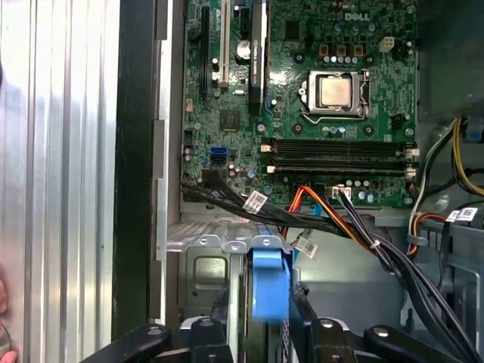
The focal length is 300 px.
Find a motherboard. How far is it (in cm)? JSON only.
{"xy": [301, 86], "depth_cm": 31.5}
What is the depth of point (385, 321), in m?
0.33
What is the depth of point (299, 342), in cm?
12.0
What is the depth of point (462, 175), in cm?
28.5
